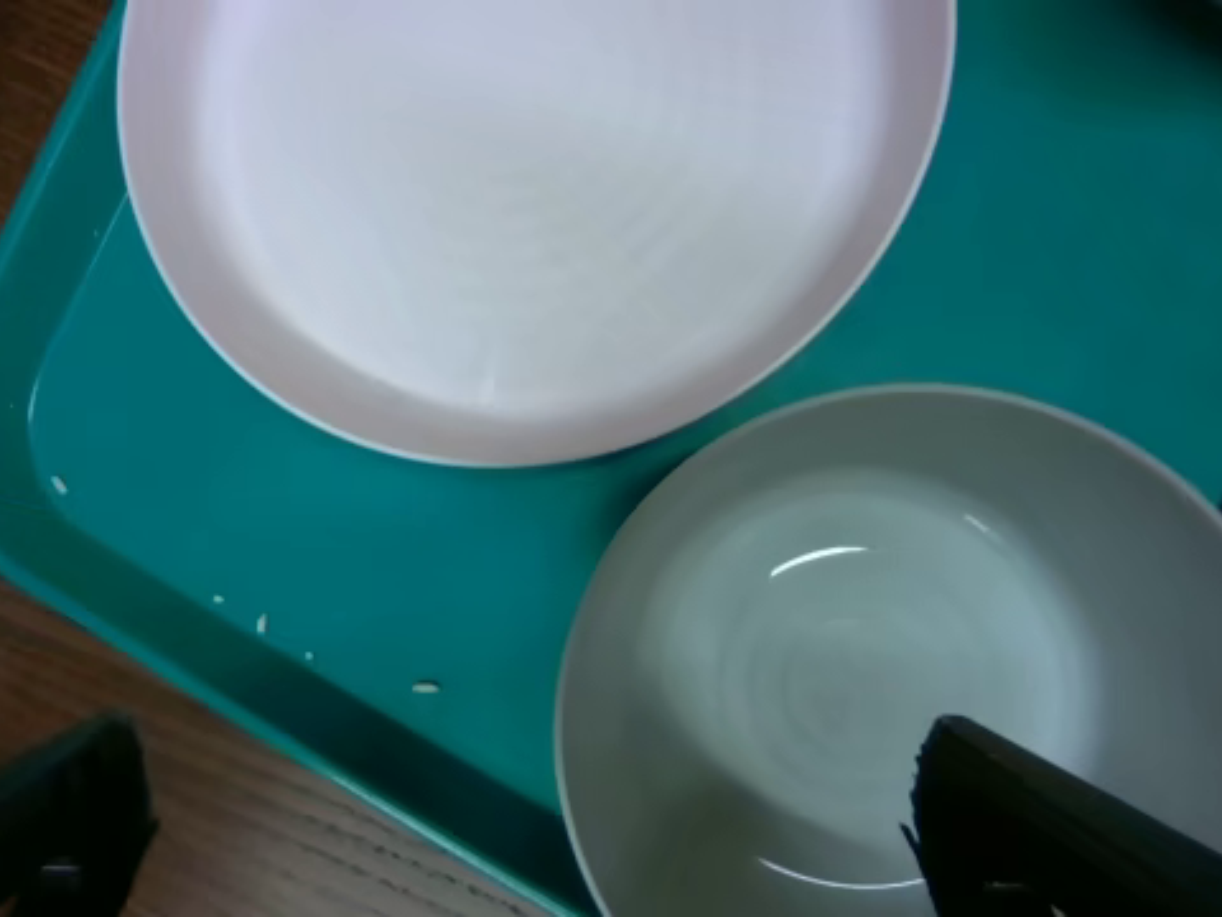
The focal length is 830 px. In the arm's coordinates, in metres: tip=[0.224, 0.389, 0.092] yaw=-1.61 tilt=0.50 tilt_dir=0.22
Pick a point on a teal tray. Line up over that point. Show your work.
Teal tray: at (1113, 268)
Going straight down, the gripper lands at: (573, 658)
Error right in the image: about 0.114 m
Error up in the image: about 0.082 m
Image right, in the arm's axes = (cos(yaw), sin(yaw)) = (cos(-1.61), sin(-1.61)) = (-0.039, -0.999)
Image up, in the arm's axes = (-sin(yaw), cos(yaw)) = (0.999, -0.039)
Move = error right * image right + error up * image up = 0.114 * (-0.039, -0.999) + 0.082 * (0.999, -0.039) = (0.077, -0.117) m
Target = tip + move = (0.224, 0.389) + (0.077, -0.117) = (0.301, 0.272) m
Length of the move = sqrt(0.077^2 + (-0.117)^2) = 0.140 m
Lined up before moving (within 0.02 m)? 0.140 >= 0.02, so no
